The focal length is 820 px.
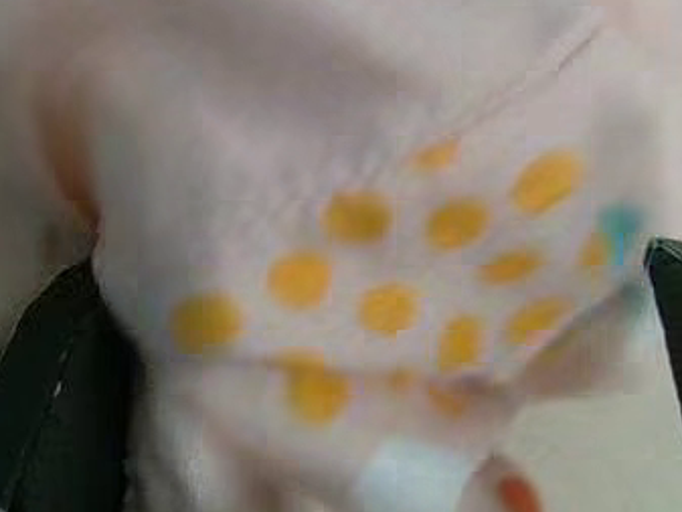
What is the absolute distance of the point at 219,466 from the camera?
0.09m

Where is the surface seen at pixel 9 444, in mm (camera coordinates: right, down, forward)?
(-28, 16, 71)

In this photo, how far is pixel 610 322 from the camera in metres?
0.11

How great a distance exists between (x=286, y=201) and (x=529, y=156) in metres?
0.03

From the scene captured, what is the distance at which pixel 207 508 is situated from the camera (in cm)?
8.5

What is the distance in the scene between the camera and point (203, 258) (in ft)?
0.26

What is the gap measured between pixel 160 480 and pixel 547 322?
51 mm

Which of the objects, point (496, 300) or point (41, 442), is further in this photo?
point (496, 300)

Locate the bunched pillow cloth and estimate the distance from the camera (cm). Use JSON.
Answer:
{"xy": [373, 211], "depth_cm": 8.3}

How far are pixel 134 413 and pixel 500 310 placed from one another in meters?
0.04

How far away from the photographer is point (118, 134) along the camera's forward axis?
0.255ft

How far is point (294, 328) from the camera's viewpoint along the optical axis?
83mm

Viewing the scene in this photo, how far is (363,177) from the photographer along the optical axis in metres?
0.08

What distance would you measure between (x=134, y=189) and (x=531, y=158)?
0.142ft

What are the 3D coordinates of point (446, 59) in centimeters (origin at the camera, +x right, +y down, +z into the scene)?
(1.1, -2.0, 8.1)

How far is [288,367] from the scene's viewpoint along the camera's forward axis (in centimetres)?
8.5

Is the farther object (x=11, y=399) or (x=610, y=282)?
(x=610, y=282)
